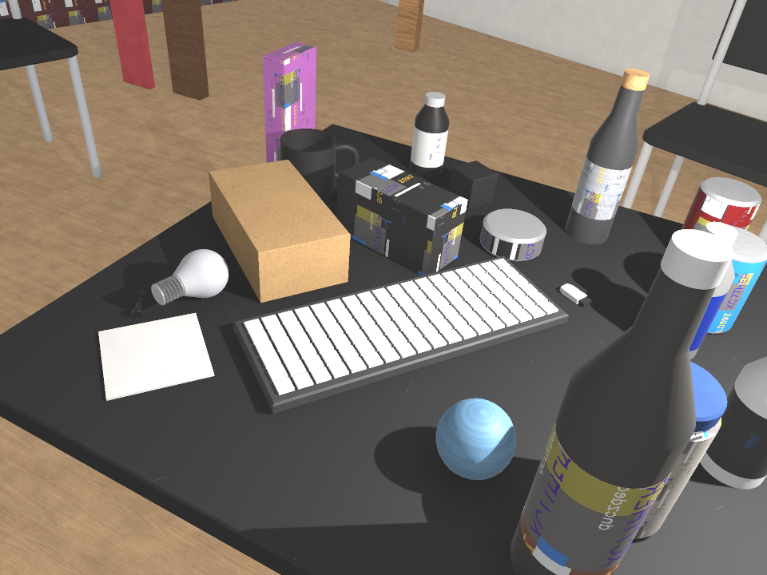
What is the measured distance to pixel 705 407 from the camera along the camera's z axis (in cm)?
44.3

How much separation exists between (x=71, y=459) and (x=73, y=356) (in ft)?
2.745

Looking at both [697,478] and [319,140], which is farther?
[319,140]

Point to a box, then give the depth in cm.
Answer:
(288, 93), 92.5 cm

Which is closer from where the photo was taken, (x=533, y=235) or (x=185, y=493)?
(x=185, y=493)

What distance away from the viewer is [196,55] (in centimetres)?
281.0

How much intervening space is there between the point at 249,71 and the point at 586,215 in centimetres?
280.5

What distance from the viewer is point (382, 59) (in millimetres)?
3610

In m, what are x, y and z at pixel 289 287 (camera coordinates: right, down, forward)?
(-0.109, 0.000, 0.735)

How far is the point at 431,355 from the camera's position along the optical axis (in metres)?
0.661

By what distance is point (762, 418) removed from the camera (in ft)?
1.721

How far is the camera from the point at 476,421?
52.4cm

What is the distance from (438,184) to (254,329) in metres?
0.444

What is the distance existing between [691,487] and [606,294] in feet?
0.929

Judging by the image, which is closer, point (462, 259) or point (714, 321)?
point (714, 321)

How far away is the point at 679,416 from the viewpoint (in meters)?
0.359

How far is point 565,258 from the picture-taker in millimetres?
853

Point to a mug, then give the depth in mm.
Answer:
(315, 161), 885 mm

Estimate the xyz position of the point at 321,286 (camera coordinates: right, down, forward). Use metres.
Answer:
(-0.074, -0.001, 0.757)
